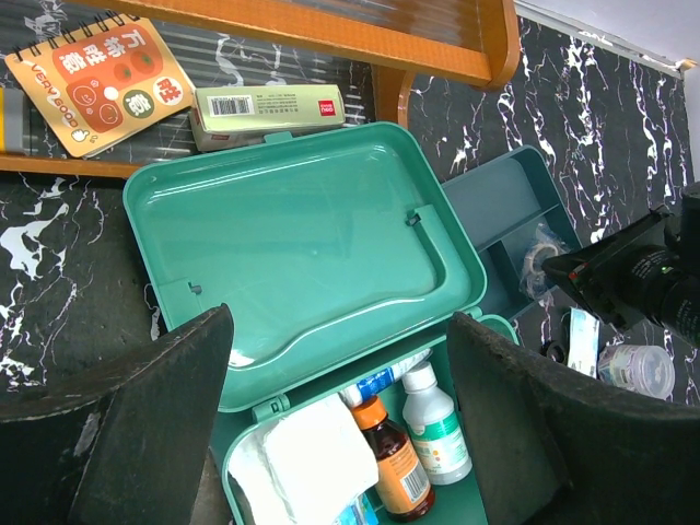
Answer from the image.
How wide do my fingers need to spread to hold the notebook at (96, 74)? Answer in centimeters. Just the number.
10.5

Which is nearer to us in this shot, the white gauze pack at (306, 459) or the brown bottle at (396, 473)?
white gauze pack

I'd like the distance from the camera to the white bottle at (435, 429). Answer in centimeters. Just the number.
35.8

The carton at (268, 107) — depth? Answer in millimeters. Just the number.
321

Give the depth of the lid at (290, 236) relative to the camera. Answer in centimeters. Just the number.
29.6

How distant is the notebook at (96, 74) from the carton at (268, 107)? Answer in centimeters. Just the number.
12.9

